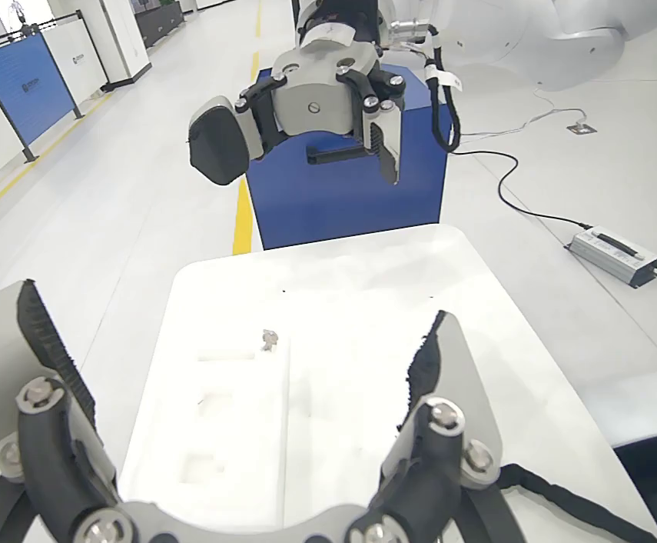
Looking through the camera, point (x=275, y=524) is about 39.2 centimetres away.
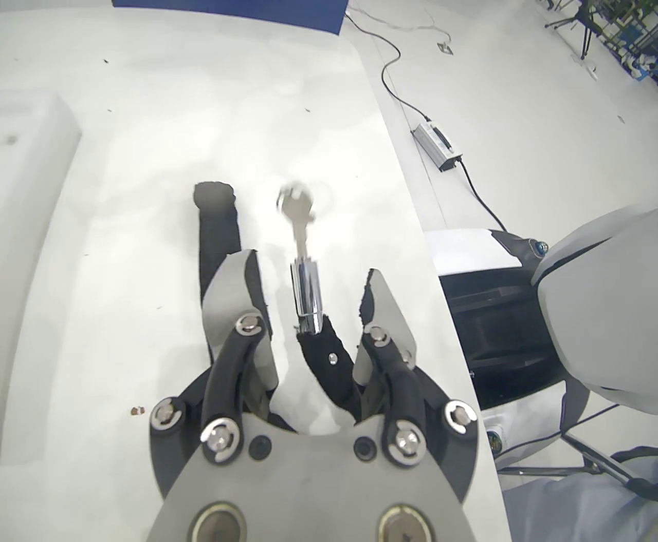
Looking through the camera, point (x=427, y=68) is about 163.1 centimetres away.
